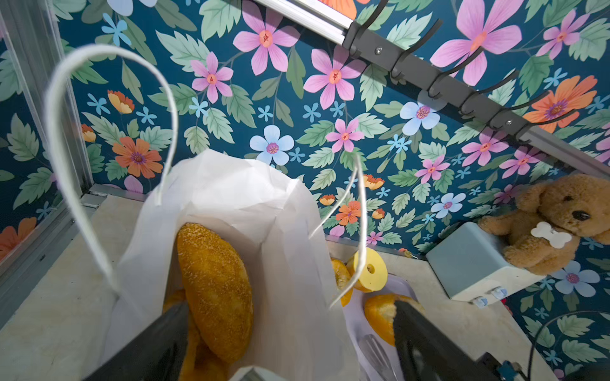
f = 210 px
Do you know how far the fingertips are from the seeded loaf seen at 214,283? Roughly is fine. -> 0.11 metres
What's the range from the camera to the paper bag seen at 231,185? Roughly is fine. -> 0.22 metres
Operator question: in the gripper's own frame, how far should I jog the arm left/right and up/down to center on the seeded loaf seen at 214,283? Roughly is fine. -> 0.07 metres left, 0.06 metres down
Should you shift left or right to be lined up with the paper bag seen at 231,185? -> Left
